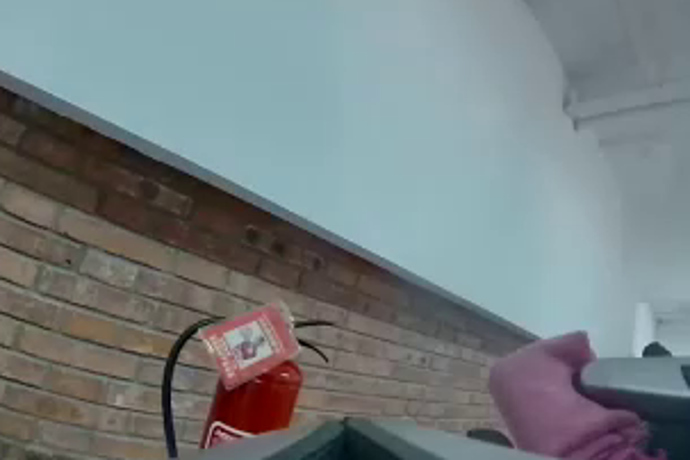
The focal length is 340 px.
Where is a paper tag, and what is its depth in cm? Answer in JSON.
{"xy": [249, 342], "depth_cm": 48.0}
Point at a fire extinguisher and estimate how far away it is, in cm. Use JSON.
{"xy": [256, 408], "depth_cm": 46.8}
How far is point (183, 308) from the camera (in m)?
0.695
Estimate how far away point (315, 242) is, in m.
0.899
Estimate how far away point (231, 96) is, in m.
0.605
